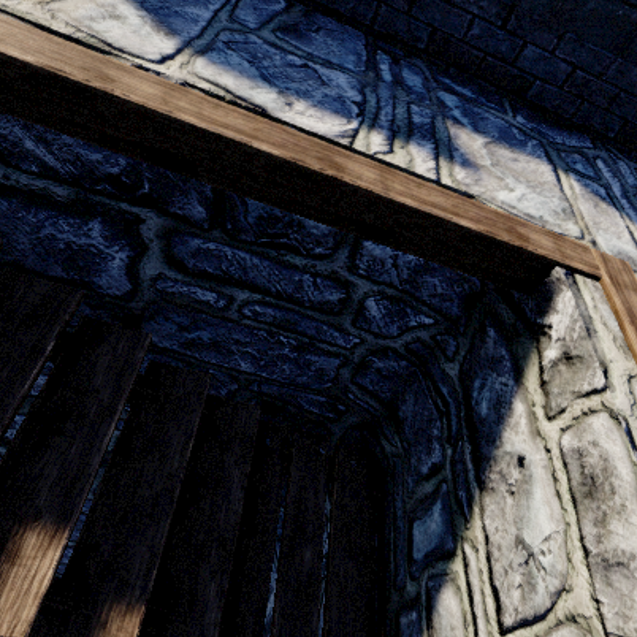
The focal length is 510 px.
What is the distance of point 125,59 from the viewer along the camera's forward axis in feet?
6.48

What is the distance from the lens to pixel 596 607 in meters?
1.44

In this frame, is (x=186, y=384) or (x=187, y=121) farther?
(x=186, y=384)

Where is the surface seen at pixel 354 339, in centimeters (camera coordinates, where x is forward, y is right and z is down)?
(299, 22, 13)

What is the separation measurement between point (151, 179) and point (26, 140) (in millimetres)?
512

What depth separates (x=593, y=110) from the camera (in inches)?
131

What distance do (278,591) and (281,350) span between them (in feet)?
4.30

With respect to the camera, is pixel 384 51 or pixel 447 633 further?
pixel 384 51

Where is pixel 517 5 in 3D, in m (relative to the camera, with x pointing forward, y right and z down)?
(2.95, 1.19, -1.86)

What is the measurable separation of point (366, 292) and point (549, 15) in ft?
6.67

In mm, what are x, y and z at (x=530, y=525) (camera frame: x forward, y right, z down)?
(1821, 792, 772)

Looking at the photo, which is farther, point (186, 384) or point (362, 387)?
point (362, 387)

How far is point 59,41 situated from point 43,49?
0.09m

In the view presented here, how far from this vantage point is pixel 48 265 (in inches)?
109

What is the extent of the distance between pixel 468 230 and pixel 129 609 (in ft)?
6.63

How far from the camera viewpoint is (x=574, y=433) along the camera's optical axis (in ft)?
5.69

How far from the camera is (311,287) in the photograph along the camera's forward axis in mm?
2721

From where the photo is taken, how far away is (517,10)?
297 centimetres

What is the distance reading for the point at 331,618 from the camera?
2.62m

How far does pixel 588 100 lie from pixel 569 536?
9.57 feet

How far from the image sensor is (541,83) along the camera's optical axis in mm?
3240

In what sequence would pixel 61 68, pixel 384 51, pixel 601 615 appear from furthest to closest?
pixel 384 51
pixel 61 68
pixel 601 615

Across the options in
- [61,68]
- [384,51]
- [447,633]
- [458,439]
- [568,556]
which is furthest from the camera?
[384,51]
